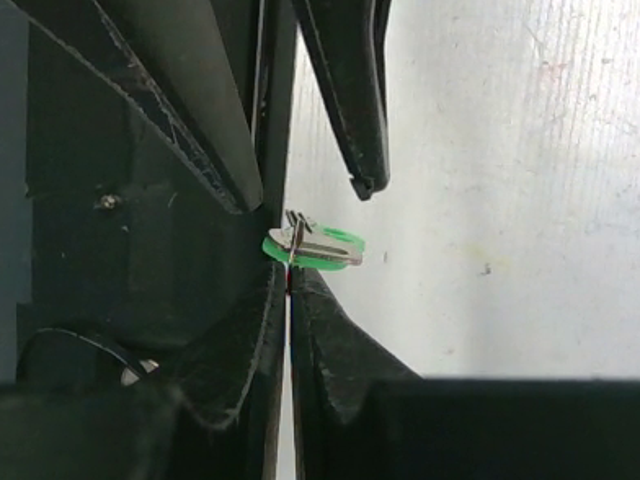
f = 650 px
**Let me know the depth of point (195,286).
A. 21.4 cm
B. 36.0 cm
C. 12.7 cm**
B

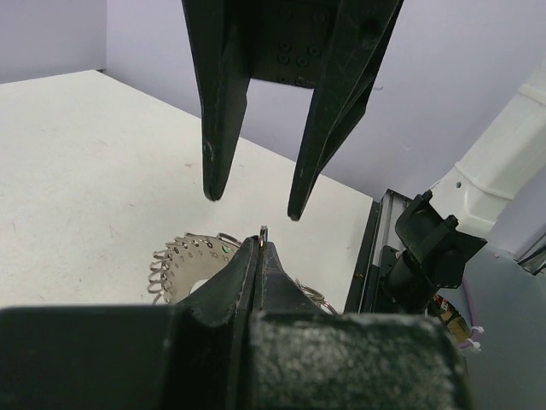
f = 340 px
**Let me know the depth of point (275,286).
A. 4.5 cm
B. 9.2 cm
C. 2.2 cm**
B

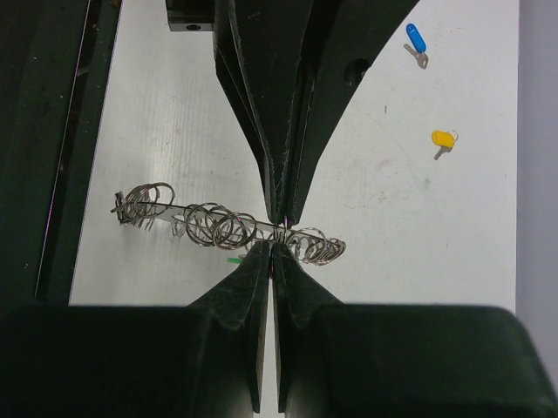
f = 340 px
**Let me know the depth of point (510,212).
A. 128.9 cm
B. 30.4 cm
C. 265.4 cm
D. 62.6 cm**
D

